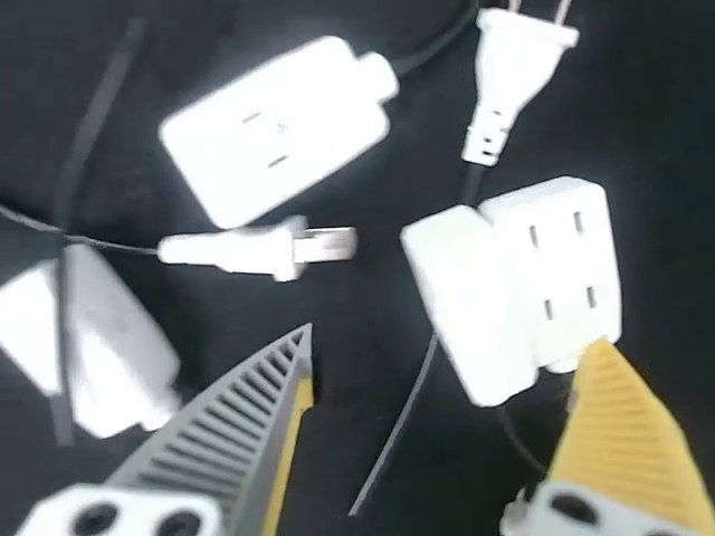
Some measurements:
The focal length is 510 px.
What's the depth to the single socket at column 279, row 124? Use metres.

0.12

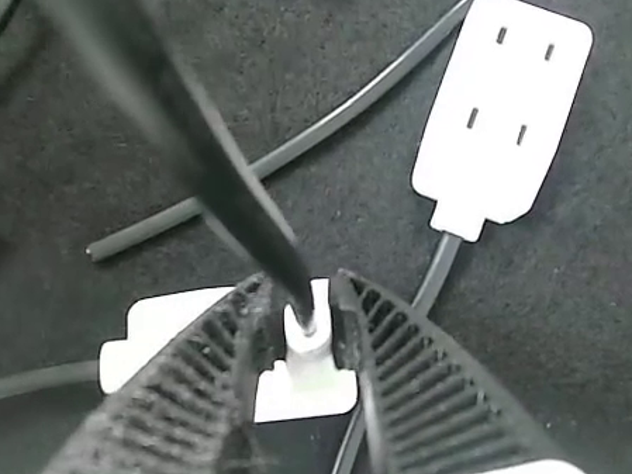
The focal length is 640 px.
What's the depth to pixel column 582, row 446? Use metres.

0.16

